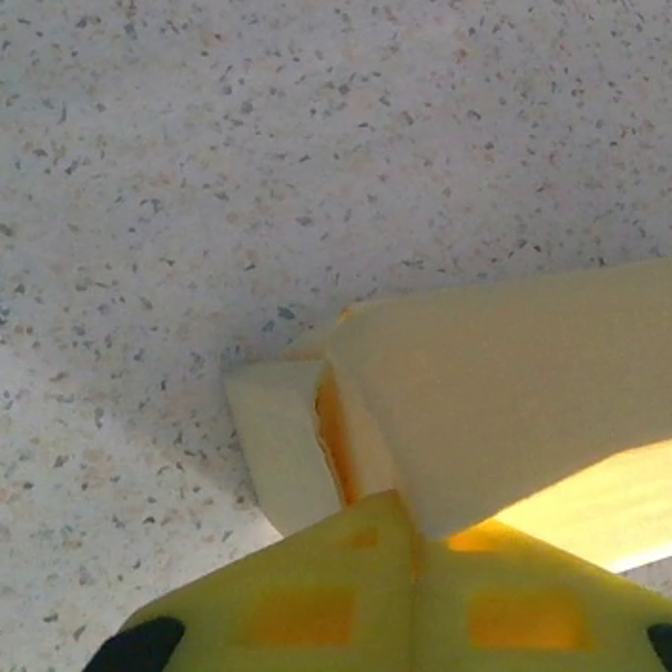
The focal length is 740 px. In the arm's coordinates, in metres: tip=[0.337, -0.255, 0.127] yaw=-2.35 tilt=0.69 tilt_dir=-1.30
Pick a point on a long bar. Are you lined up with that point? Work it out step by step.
Long bar: pixel (652, 367)
Where the gripper would land, going straight down: (335, 493)
Offset right in the image: about 0.033 m
Offset up in the image: about 0.022 m
Image right, in the arm's axes = (cos(yaw), sin(yaw)) = (cos(-2.35), sin(-2.35)) = (-0.703, -0.711)
Image up, in the arm's axes = (-sin(yaw), cos(yaw)) = (0.711, -0.703)
Move = offset right * image right + offset up * image up = 0.033 * (-0.703, -0.711) + 0.022 * (0.711, -0.703) = (-0.008, -0.039) m
Target = tip + move = (0.337, -0.255) + (-0.008, -0.039) = (0.329, -0.294) m
Length of the move = sqrt((-0.008)^2 + (-0.039)^2) = 0.040 m
Lined up (within 0.02 m)? 0.040 >= 0.02, so no
